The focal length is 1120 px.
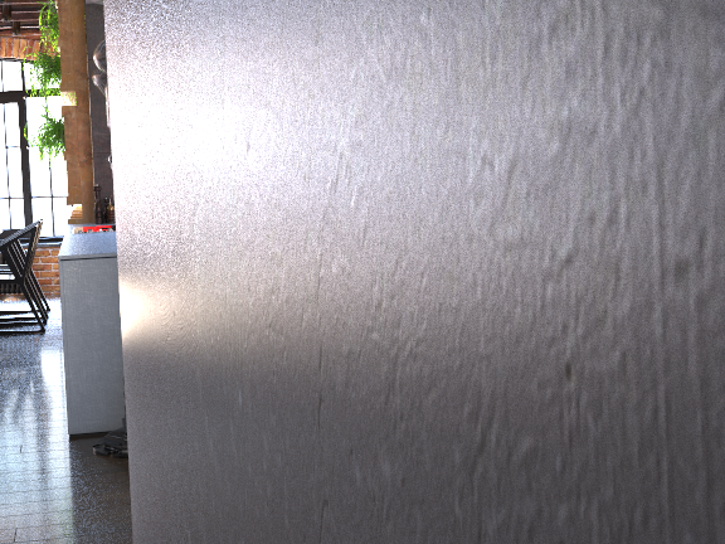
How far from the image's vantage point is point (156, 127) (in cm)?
111

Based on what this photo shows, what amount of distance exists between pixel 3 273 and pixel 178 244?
825 cm

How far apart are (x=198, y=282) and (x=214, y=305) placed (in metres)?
0.10

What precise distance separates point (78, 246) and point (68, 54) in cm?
280

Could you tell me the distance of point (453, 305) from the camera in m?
0.24

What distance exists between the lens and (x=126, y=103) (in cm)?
182

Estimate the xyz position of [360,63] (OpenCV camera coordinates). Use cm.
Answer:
(0, -6, 30)

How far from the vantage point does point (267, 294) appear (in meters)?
0.48

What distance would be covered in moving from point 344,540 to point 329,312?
0.24 ft

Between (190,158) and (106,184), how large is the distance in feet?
24.1

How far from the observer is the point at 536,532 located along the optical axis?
0.20 metres

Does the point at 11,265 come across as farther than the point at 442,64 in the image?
Yes

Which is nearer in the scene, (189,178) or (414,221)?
(414,221)

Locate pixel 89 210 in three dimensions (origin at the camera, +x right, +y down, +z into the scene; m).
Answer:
(-1.99, -0.44, 8.03)

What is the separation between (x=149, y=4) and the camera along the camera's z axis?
1.12 meters

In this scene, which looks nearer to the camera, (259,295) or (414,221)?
(414,221)

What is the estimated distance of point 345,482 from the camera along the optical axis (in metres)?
0.35

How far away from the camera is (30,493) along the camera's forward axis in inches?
167

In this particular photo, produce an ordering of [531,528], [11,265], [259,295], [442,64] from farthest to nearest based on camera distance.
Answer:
[11,265], [259,295], [442,64], [531,528]

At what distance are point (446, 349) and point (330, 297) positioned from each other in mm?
115

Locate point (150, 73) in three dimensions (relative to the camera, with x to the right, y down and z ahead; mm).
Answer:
(-224, -210, 1161)

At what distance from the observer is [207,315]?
73cm

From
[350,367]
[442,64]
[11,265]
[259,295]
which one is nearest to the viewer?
[442,64]
